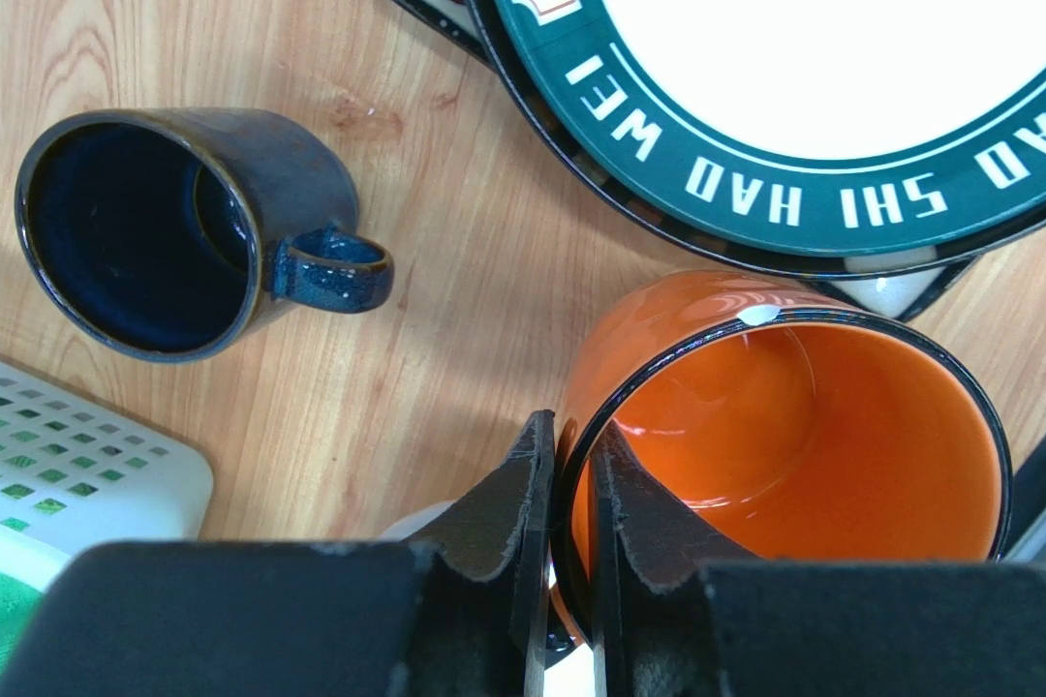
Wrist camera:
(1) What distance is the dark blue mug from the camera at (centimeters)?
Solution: 20.1
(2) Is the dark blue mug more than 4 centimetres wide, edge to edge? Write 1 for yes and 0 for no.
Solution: 1
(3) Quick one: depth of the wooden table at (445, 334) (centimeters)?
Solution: 24.6
